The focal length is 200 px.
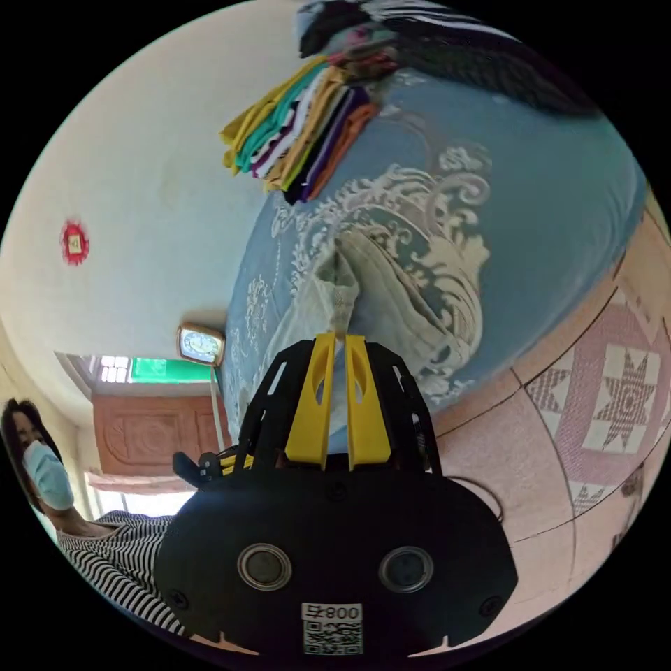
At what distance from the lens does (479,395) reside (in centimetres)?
57.8

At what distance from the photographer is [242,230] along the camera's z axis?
0.842 m

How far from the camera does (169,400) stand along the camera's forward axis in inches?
74.37

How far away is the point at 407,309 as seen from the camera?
0.696ft

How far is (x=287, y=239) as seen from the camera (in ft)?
1.678

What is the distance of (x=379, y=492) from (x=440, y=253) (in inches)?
8.57

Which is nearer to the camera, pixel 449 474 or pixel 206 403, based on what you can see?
pixel 449 474

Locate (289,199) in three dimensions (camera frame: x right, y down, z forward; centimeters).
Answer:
(-11.4, -34.2, 38.9)

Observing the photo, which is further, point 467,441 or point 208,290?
point 208,290

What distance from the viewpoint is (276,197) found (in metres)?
0.637

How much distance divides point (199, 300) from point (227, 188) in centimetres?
70.0

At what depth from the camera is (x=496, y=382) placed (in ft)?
1.752

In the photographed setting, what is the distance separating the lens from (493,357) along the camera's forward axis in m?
0.160

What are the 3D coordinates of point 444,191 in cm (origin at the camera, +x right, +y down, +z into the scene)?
(12.8, -17.9, 17.0)

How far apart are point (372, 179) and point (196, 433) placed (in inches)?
102.64

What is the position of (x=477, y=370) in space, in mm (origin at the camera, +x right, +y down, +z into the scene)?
(150, 31, 175)

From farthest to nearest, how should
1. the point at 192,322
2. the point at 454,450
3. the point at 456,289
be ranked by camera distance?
the point at 192,322, the point at 454,450, the point at 456,289

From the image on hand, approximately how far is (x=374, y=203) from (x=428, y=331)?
0.221 m

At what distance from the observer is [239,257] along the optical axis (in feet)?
3.132

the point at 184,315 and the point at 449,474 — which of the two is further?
the point at 184,315

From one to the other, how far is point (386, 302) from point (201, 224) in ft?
3.359

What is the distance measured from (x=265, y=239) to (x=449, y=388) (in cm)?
77.3

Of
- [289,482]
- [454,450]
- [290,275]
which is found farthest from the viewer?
[454,450]
